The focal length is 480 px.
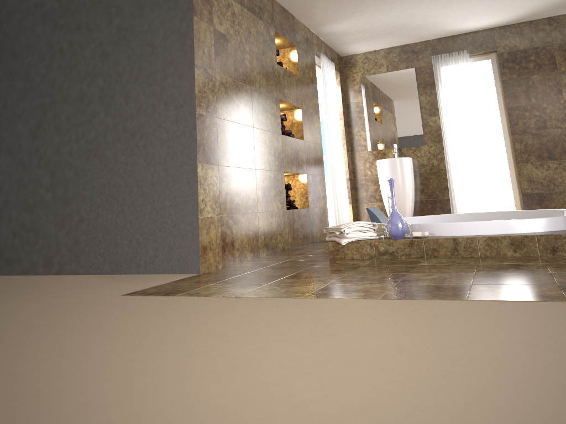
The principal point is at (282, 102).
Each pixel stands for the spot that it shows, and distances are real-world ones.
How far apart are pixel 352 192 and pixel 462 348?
537 centimetres

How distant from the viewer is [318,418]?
89 centimetres

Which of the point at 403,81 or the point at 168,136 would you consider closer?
the point at 168,136

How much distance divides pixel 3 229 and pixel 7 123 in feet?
2.92

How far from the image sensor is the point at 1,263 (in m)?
3.85

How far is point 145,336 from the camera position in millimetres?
1582

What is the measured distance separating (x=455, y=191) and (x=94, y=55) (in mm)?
4581

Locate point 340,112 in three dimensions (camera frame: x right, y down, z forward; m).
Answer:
(0.81, 0.14, 6.70)

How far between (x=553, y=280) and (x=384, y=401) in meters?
1.50

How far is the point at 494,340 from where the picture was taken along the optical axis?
4.22ft

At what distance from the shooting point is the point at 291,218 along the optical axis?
14.8 ft

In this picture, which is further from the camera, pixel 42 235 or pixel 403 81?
pixel 403 81

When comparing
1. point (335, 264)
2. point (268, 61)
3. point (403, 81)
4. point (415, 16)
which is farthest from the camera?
point (403, 81)

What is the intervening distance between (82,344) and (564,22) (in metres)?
6.28

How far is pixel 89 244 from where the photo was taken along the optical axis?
351cm

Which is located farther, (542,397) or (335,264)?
(335,264)

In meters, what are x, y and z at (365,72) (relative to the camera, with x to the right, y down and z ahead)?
(1.18, -0.43, 6.86)

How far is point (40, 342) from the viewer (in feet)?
5.26

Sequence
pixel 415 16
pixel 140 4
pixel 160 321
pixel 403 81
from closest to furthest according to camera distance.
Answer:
pixel 160 321 < pixel 140 4 < pixel 415 16 < pixel 403 81

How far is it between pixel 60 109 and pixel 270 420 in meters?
3.51

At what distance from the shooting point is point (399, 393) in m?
0.98

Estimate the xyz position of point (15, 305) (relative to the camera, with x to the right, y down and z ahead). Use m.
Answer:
(-1.32, 1.01, 2.36)

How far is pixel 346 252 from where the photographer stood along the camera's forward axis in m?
3.35
